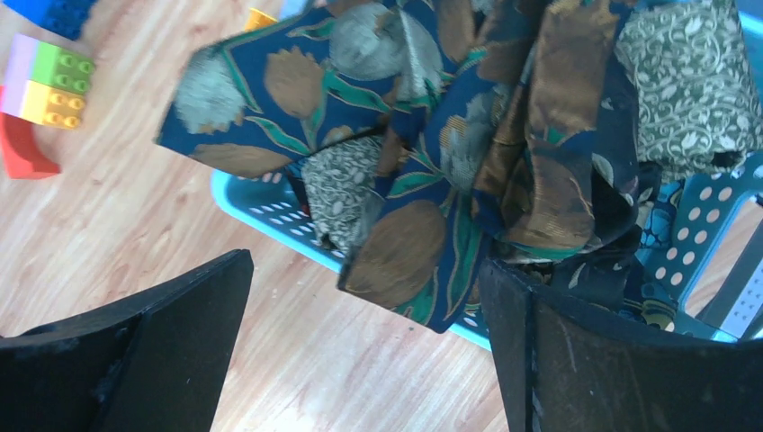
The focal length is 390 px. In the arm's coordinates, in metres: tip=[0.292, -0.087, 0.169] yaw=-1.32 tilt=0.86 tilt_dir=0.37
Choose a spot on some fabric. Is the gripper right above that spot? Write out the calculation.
Fabric: pixel (679, 44)
Going straight down, the gripper lands at: (371, 252)
Gap right in the picture ≈ 0.146 m
Gap up in the picture ≈ 0.098 m
Picture right, in the arm's axes = (cos(yaw), sin(yaw)) = (cos(-1.32), sin(-1.32)) = (0.248, -0.969)
Picture up, in the arm's axes = (-sin(yaw), cos(yaw)) = (0.969, 0.248)
Move = gap right · picture right + gap up · picture up = 0.146 · (0.248, -0.969) + 0.098 · (0.969, 0.248) = (0.131, -0.117) m
New position = tip + move = (0.292, -0.087) + (0.131, -0.117) = (0.423, -0.204) m
Length of the move = √(0.131² + (-0.117)²) = 0.176 m
Lined up (within 0.02 m)? 0.176 ≥ 0.02, so no
